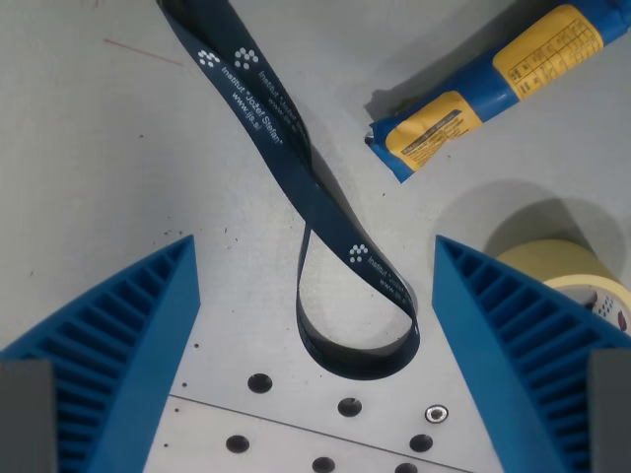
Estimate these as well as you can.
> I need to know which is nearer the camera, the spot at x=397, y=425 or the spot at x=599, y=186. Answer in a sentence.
Depth-wise, of the spot at x=397, y=425 and the spot at x=599, y=186, the nearer is the spot at x=599, y=186.
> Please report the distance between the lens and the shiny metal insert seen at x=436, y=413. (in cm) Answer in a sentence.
The distance from the camera to the shiny metal insert seen at x=436, y=413 is 44.7cm.
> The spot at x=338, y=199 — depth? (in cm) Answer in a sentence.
The spot at x=338, y=199 sits 37.4cm from the camera.
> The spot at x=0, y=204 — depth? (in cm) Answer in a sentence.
The distance between the lens and the spot at x=0, y=204 is 37.5cm.
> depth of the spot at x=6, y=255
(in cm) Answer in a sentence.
From where the picture was taken, the spot at x=6, y=255 is about 39.0cm away.
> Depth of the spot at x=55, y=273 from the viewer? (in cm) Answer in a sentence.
The spot at x=55, y=273 has a depth from the camera of 39.5cm.
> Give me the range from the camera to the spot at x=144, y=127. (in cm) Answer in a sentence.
The camera depth at the spot at x=144, y=127 is 35.5cm.
